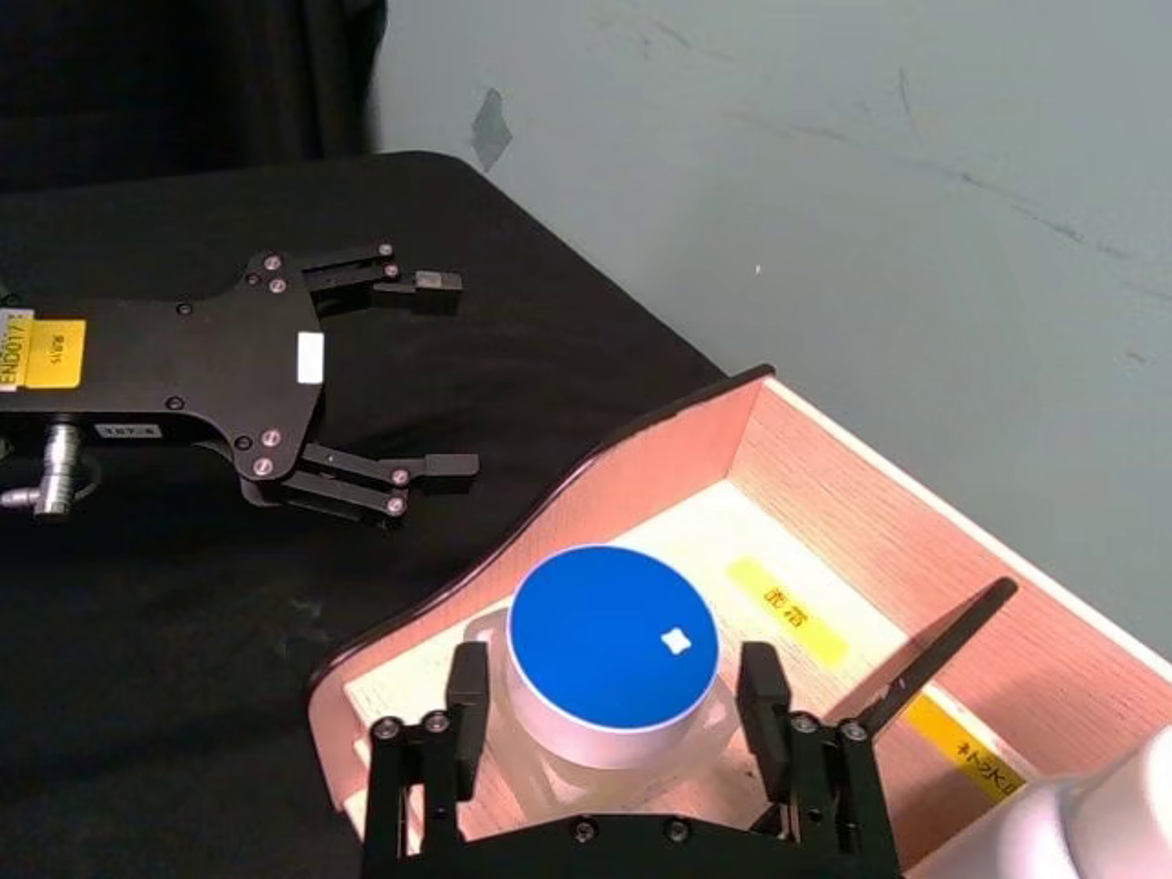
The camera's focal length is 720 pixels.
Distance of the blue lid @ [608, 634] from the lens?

Around 0.155 m

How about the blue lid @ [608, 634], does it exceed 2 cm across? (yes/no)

Yes

